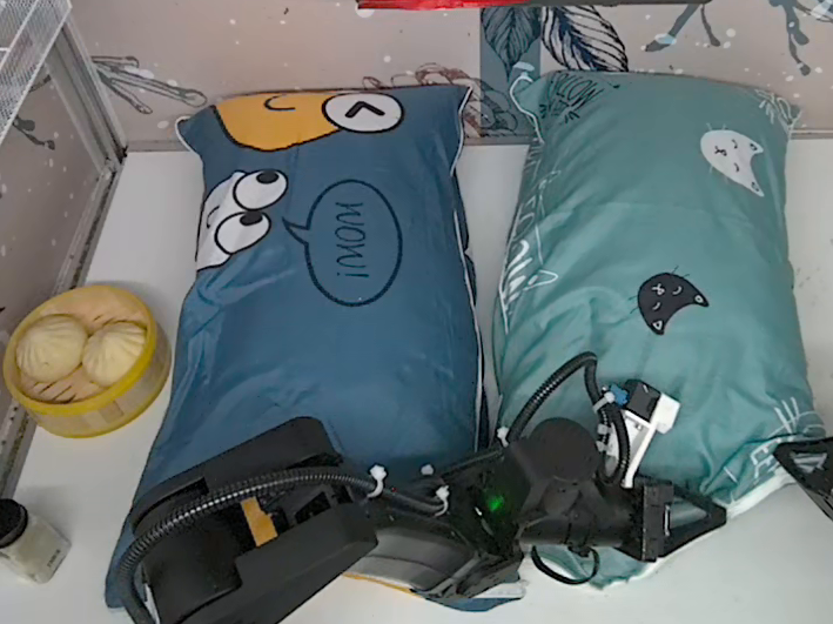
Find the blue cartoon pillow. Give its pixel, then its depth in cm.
(324, 279), 90.1 cm
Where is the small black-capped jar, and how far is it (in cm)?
(22, 544), 78.8 cm
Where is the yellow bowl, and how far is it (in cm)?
(89, 360), 94.5 cm
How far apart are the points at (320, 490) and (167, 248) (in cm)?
67.9
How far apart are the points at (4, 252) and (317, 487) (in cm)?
69.2
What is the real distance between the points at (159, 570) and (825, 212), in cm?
100.0
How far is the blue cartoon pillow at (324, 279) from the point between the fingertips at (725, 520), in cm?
45.5
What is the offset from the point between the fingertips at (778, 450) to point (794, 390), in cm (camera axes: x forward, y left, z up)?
7.0, -4.1, 4.0
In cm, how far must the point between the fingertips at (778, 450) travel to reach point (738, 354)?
10.1
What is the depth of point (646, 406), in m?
0.762
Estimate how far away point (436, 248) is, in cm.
95.4
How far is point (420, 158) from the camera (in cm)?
104.9
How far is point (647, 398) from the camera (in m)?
0.764
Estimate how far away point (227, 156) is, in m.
1.014
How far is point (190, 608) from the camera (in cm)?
45.8
